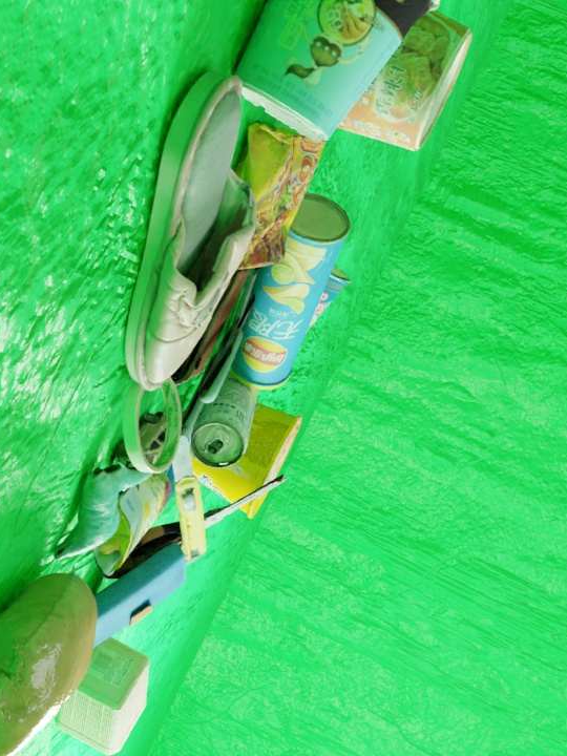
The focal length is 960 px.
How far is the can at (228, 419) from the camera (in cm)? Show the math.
Endpoints: (244, 383), (207, 465)
Real span ≈ 9.5 cm
Apparent span = √((244 - 207)² + (465 - 383)²) = 90 px
Distance = focal length · real span / apparent span = 960 · 9.5 / 90 = 101.3 cm
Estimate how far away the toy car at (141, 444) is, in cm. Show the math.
Endpoints: (146, 411), (146, 474)
Real span ≈ 5.6 cm
Apparent span = 474 - 411 = 63 px
Distance = focal length · real span / apparent span = 960 · 5.6 / 63 = 85.3 cm
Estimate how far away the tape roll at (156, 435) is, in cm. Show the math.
Endpoints: (161, 384), (161, 472)
Real span ≈ 7.4 cm
Apparent span = 472 - 384 = 88 px
Distance = focal length · real span / apparent span = 960 · 7.4 / 88 = 80.7 cm
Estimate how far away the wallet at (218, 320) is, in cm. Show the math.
Endpoints: (251, 269), (182, 382)
Real span ≈ 12.0 cm
Apparent span = √((251 - 182)² + (382 - 269)²) = 132 px
Distance = focal length · real span / apparent span = 960 · 12.0 / 132 = 87.3 cm
